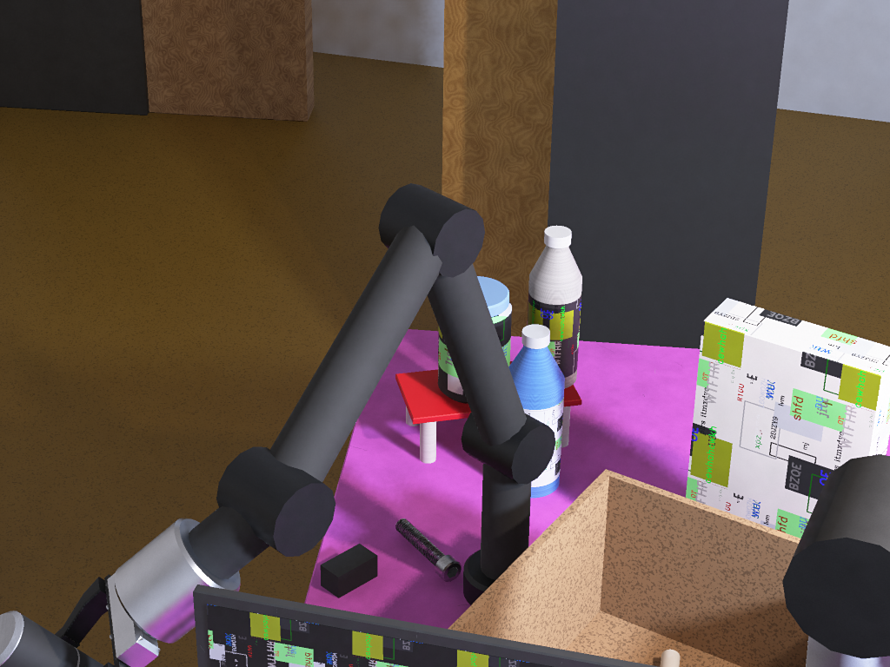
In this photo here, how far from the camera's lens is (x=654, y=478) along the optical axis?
2114 millimetres

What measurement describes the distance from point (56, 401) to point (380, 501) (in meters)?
1.748

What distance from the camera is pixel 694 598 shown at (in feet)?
6.003

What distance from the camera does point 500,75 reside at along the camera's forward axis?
3168mm

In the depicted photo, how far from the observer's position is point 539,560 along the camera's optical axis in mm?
1730

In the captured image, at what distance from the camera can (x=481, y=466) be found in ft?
6.984

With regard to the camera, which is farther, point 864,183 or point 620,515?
point 864,183

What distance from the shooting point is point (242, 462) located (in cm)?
144.5

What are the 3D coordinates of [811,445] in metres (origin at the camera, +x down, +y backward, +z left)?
(0.108, -1.799, -0.352)

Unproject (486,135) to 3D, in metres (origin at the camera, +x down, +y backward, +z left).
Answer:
(-0.341, -3.227, -0.071)

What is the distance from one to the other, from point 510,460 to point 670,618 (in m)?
0.236

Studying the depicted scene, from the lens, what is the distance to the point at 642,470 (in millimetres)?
2127

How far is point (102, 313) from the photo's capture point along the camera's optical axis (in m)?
3.973

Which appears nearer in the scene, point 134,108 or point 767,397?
point 767,397

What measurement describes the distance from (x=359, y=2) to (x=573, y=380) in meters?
3.137

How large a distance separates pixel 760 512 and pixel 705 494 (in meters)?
0.060

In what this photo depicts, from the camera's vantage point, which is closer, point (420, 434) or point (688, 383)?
point (420, 434)
